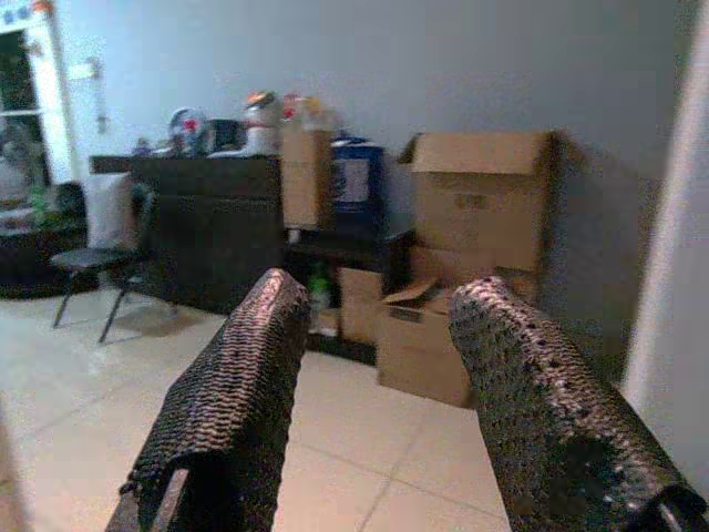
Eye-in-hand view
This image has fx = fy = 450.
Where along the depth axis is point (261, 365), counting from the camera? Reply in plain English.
The distance from the camera to point (261, 365) is 6.5 cm.
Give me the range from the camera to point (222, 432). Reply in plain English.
In camera coordinates, point (222, 432) has a depth of 5.6 cm.
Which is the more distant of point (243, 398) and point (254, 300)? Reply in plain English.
When point (243, 398) and point (254, 300) are compared by camera distance, the farther is point (254, 300).
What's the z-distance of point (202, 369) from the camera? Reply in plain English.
In this image, the depth of point (202, 369) is roughly 6.4 cm.
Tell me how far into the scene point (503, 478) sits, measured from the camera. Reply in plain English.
Relative to the camera, point (503, 478) sits at a depth of 7.3 cm.
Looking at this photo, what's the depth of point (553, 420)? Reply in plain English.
From the lens, point (553, 420) is about 6.1 cm away.
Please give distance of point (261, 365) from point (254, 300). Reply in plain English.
The distance separating point (261, 365) and point (254, 300) is roughly 1.9 cm.
